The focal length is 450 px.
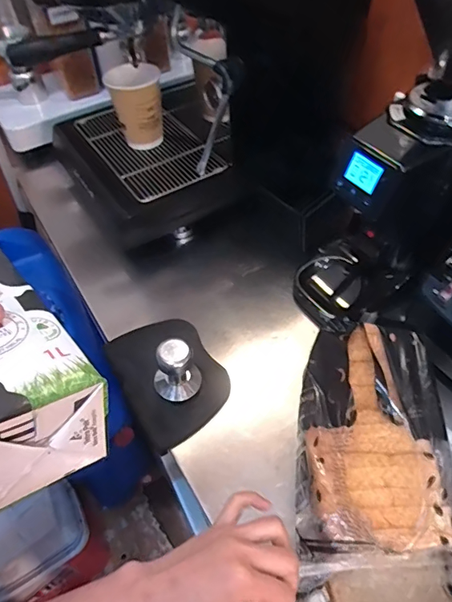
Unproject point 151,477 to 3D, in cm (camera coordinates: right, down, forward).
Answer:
(-21.8, 51.4, 130.5)

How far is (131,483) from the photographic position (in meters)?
1.29

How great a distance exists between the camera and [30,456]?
0.784 feet

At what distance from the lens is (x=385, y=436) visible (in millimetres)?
408

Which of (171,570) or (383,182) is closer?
(171,570)

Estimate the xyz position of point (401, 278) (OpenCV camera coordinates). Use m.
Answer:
(0.230, -0.030, 0.591)

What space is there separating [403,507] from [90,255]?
40.25 inches

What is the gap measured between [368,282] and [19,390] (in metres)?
0.48

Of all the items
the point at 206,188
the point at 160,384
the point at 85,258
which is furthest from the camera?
the point at 85,258

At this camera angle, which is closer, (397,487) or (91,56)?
(397,487)

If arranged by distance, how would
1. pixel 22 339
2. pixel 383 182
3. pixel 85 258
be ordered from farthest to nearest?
pixel 85 258, pixel 383 182, pixel 22 339

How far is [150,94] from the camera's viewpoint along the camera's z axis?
0.68m

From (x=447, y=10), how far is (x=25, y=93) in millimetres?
824

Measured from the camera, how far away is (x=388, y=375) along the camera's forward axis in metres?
0.44

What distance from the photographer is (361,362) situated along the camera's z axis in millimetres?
452

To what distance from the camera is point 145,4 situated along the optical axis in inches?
23.99

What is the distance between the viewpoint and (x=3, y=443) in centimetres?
22.4

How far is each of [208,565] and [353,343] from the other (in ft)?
0.82

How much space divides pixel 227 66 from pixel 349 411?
0.43 metres

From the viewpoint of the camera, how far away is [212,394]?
0.56m

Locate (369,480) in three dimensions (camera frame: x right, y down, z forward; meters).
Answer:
(0.123, 0.155, 0.387)

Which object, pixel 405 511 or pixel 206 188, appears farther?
pixel 206 188

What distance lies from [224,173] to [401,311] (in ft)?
1.10
